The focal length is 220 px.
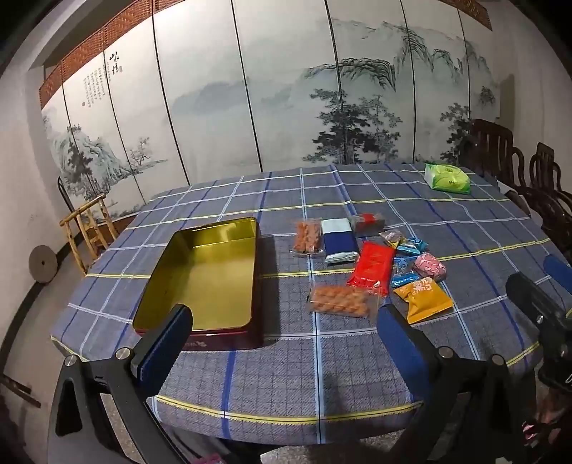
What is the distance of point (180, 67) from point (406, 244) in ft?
4.529

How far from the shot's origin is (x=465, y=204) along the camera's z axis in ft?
1.423

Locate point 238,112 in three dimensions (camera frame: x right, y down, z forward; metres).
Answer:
(-0.257, -0.721, 1.047)

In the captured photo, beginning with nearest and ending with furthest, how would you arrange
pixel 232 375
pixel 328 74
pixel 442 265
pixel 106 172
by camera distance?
pixel 232 375
pixel 442 265
pixel 328 74
pixel 106 172

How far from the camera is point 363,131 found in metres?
1.079

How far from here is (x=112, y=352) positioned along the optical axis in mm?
240

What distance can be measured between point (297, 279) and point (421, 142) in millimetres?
1351

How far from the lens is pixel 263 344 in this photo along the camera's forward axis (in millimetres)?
253

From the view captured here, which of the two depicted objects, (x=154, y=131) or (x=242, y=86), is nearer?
(x=242, y=86)

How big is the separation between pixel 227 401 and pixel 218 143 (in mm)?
1269

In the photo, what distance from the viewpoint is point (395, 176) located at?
1.983 ft

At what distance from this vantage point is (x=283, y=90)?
965mm

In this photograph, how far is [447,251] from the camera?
323mm

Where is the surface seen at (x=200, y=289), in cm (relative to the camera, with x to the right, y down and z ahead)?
(-14.1, 7.8, 34.2)

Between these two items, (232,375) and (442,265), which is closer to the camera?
(232,375)

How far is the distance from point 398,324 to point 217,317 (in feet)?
0.872

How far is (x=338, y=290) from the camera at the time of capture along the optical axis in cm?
28.6
